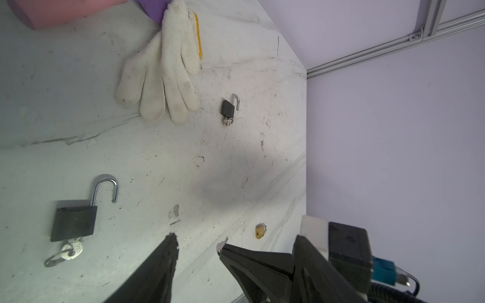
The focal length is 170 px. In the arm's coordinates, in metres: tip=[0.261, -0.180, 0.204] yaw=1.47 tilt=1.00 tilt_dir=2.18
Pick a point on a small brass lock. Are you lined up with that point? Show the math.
Small brass lock: pixel (259, 232)
Where the gripper would land if lowered straight down: (121, 205)
Error right in the picture ≈ 0.300 m
Error up in the picture ≈ -0.103 m
Picture right, in the arm's axes = (cos(yaw), sin(yaw)) = (cos(1.47), sin(1.47)) = (0.101, 0.995)
Picture up, in the arm's axes = (-sin(yaw), cos(yaw)) = (-0.995, 0.101)
Move = error right · picture right + error up · picture up = 0.300 · (0.101, 0.995) + (-0.103) · (-0.995, 0.101) = (0.133, 0.288) m
Goal = tip + move = (0.261, -0.180) + (0.133, 0.288) = (0.394, 0.108) m
Length of the move = √(0.133² + 0.288²) = 0.317 m
Lined up (within 0.02 m)? 0.317 ≥ 0.02, so no
